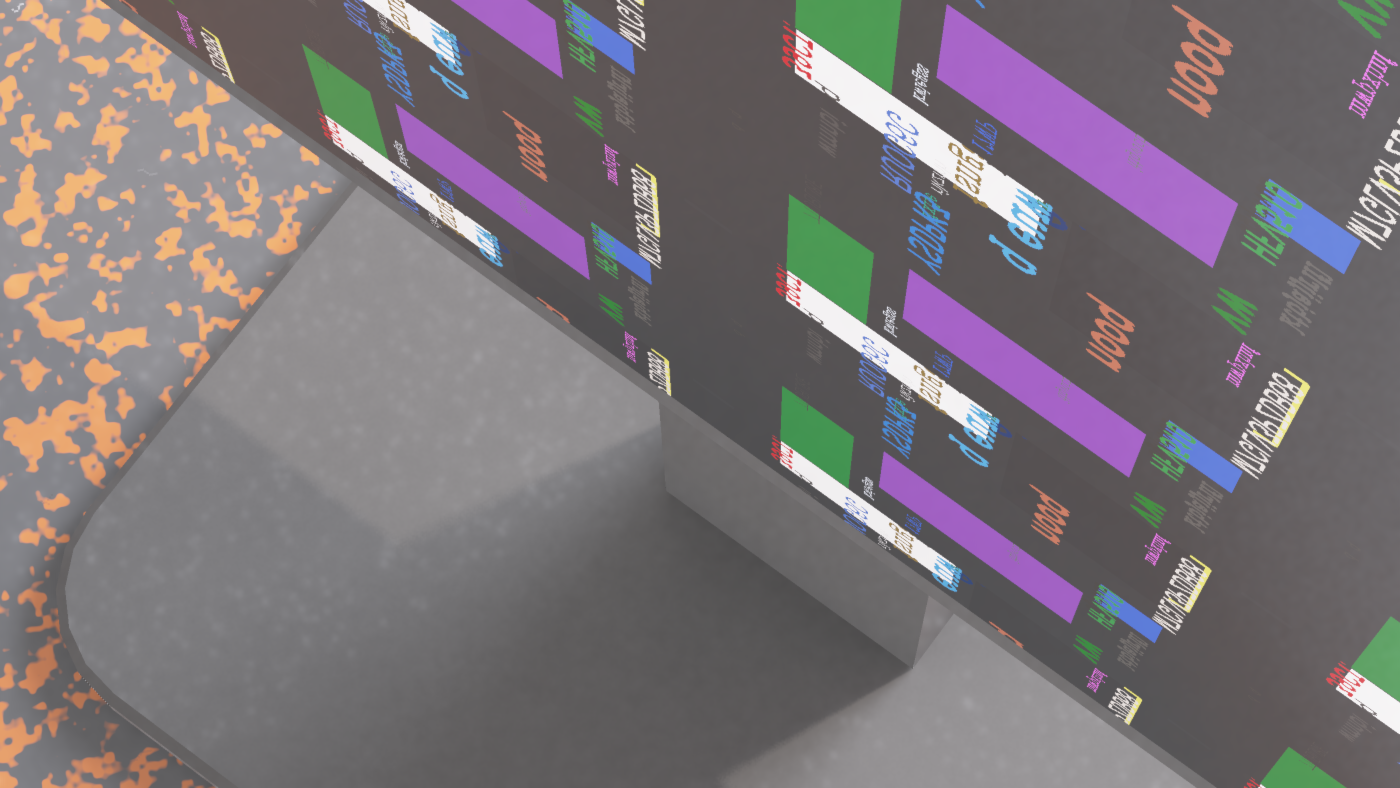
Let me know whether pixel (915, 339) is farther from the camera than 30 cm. yes
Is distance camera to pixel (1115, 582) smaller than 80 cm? yes
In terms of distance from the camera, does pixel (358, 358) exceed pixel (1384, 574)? yes
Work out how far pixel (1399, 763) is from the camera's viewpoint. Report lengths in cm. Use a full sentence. The depth of pixel (1399, 763) is 48.1 cm.
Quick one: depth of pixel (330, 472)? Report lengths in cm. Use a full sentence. The z-distance from the camera to pixel (330, 472) is 69.6 cm.
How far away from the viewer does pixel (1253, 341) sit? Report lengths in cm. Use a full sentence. Pixel (1253, 341) sits 38.2 cm from the camera.
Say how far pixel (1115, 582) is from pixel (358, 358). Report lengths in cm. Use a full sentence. Taking depth into account, pixel (1115, 582) and pixel (358, 358) are 23.7 cm apart.
